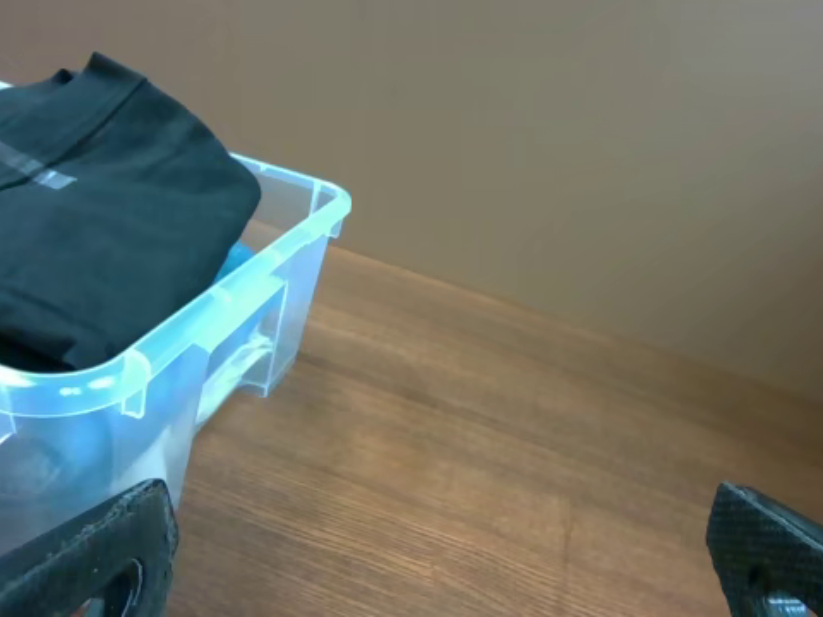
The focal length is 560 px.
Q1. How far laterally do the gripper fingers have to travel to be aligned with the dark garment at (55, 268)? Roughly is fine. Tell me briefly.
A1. Looks like 166 mm left.

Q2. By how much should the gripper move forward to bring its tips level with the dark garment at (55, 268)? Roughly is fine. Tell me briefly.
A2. Close to 140 mm.

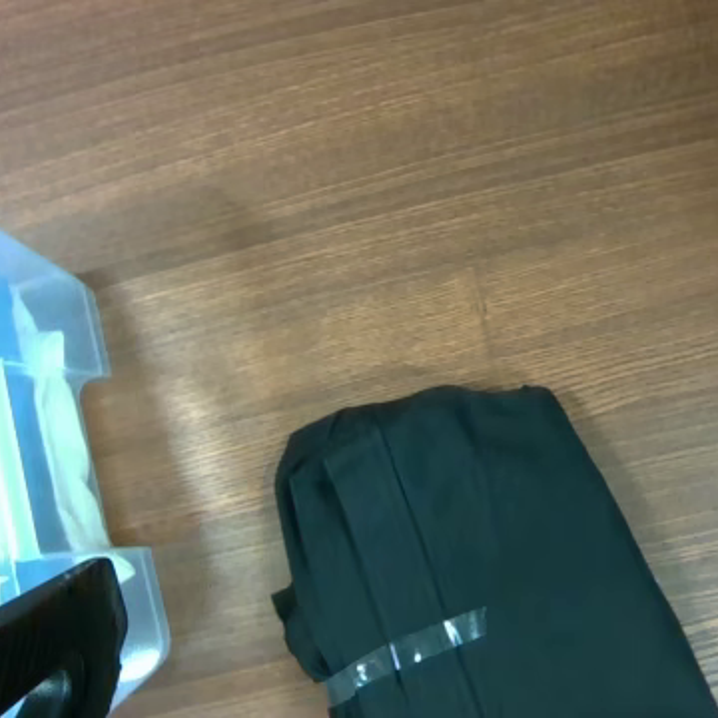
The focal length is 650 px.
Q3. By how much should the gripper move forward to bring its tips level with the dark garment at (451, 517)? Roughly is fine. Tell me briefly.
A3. Close to 183 mm.

